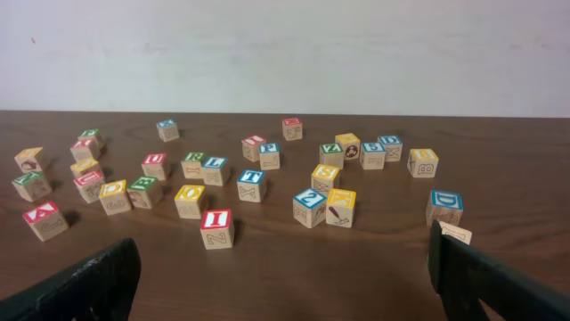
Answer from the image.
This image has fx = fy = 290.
Would a gripper entering from the left border of the photo reach the wooden cube at (44, 218) sooner than one entering from the right border?
Answer:
Yes
Numbering them 1 and 2 from the left in this photo, which gets number 1, the J-marked block at (309, 201) or the wooden cube at (44, 218)?
Answer:
The wooden cube
